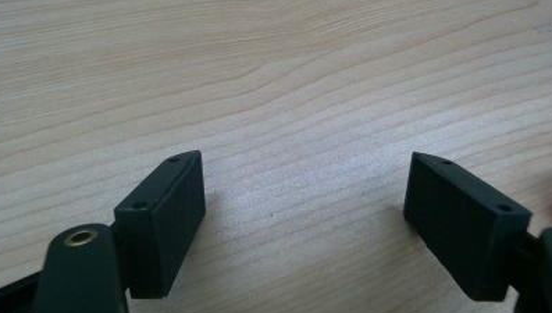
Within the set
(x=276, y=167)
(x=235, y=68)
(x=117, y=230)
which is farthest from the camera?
(x=235, y=68)

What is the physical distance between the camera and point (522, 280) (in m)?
0.062

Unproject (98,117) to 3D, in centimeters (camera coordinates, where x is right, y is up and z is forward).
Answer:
(-7.4, 1.6, 12.5)

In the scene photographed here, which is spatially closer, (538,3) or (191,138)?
(191,138)

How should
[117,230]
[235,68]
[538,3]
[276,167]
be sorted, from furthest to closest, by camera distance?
1. [538,3]
2. [235,68]
3. [276,167]
4. [117,230]

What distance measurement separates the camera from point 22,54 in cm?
14.2

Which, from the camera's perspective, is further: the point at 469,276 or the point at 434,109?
the point at 434,109

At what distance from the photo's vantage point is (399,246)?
10.0cm

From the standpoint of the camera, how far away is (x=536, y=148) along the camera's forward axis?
4.65 inches

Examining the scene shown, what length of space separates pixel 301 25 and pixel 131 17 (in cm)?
8.8

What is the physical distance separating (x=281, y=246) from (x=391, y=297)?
37 millimetres

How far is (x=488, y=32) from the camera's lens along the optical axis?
0.150m

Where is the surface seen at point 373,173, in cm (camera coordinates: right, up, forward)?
(3.6, -0.6, 11.3)

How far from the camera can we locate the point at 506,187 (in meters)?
0.110

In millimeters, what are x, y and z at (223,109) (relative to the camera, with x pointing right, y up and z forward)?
(-22, 20, 127)

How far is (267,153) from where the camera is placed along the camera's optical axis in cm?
11.7

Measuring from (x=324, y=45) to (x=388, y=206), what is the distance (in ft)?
0.272

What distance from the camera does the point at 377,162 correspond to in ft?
0.378

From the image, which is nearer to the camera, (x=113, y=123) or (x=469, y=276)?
(x=469, y=276)

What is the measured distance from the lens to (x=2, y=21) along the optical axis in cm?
15.4

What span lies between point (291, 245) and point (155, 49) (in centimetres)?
11.2

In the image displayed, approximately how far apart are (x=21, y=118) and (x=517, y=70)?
220 millimetres

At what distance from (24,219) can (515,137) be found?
18.7cm
